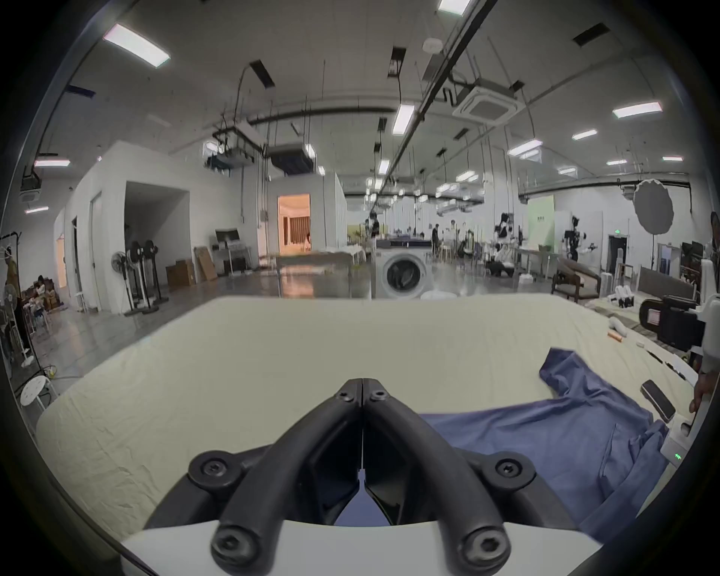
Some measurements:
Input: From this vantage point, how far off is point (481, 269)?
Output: 5523 millimetres.
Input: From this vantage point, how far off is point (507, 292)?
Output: 3129 millimetres.
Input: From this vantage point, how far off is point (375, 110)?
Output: 3525 millimetres.
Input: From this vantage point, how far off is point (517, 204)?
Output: 5767 millimetres.
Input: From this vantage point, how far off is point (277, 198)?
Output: 6391 millimetres.
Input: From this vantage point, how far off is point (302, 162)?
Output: 5376 millimetres.
